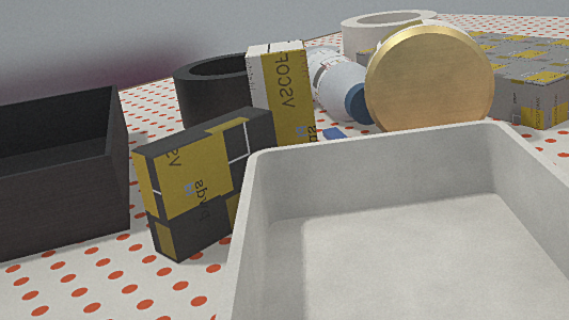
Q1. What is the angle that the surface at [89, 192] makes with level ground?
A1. 90°

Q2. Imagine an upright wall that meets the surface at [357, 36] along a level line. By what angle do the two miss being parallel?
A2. 0°

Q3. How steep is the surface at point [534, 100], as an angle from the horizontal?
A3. 90°

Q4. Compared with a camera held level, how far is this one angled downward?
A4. 22°

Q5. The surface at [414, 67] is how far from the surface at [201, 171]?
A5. 15cm

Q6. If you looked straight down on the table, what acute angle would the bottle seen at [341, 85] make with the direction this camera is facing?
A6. 9°

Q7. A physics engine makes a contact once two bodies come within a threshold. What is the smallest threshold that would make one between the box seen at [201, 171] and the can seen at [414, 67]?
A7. 8cm

